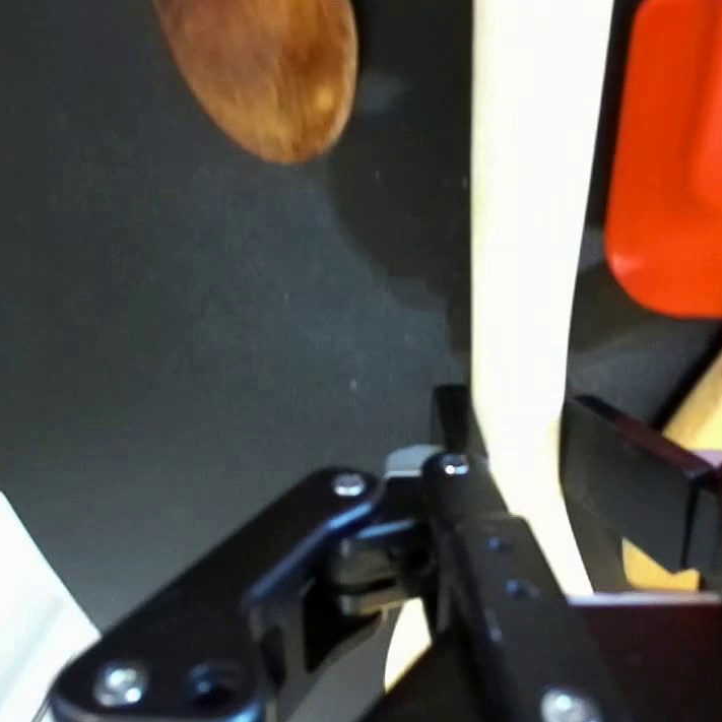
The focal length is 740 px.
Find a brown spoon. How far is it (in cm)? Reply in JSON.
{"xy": [263, 52], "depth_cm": 15.0}
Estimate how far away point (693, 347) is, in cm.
18.8
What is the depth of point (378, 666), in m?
0.295
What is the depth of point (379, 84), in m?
0.163
